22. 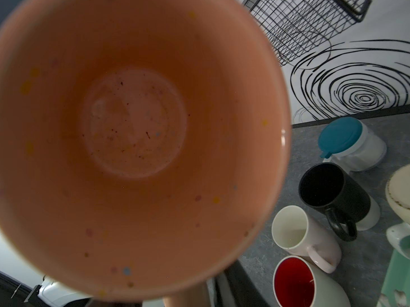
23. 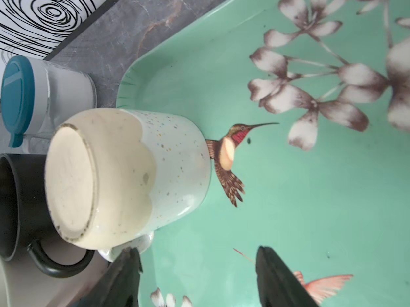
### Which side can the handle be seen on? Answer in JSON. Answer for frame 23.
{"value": "left"}

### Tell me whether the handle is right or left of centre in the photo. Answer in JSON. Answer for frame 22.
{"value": "right"}

